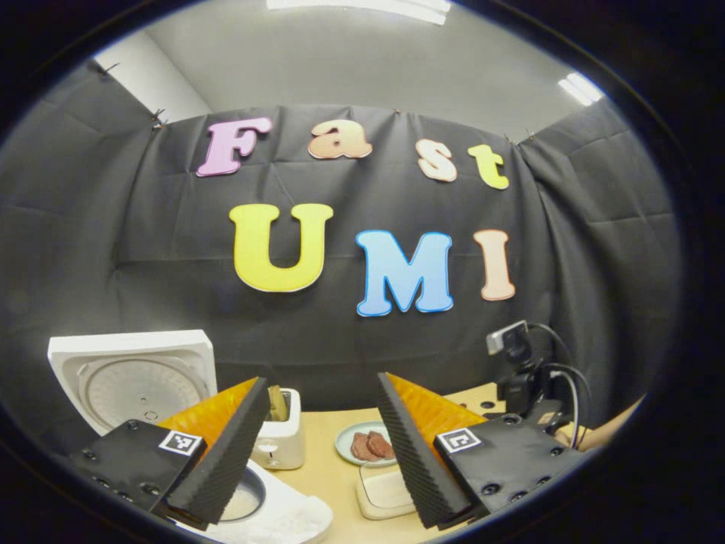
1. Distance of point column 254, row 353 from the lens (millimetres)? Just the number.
713
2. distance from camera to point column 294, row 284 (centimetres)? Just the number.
75.6
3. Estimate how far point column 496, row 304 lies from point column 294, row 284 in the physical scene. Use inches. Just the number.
31.1
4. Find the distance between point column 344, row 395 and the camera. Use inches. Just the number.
30.6
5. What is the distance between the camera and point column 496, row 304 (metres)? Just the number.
0.872
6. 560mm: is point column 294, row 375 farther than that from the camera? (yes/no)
Yes
